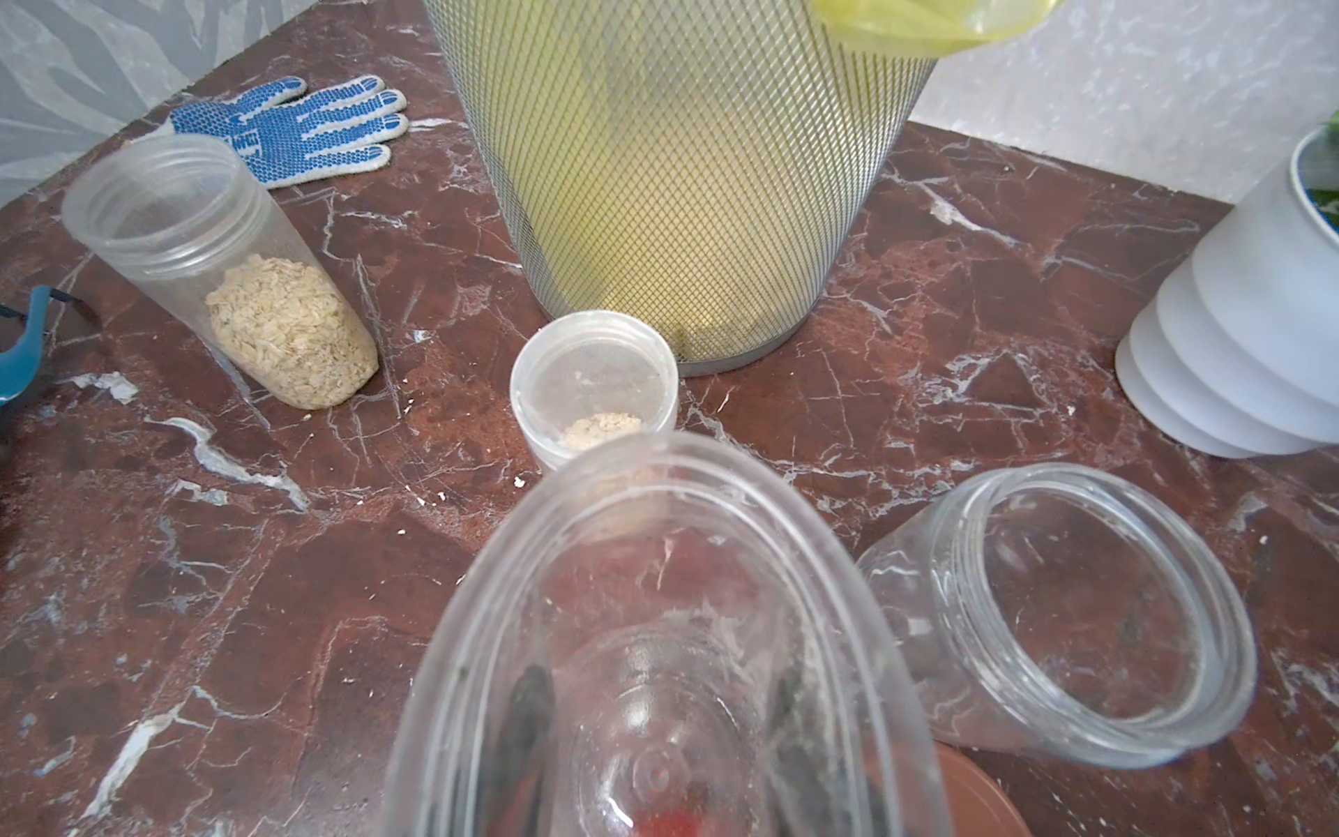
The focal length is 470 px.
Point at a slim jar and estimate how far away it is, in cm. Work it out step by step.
Location: (169, 207)
Opposite edges: (187, 323), (279, 208)
Size in the image = sqrt((279 - 187)**2 + (323 - 208)**2) = 147 px
Real size ~ 6.3 cm
Depth = focal length * real size / size in the image = 470 * 6.3 / 147 = 20.1 cm
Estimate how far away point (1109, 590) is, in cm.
16.1
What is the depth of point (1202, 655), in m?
0.14
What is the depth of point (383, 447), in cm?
27.4
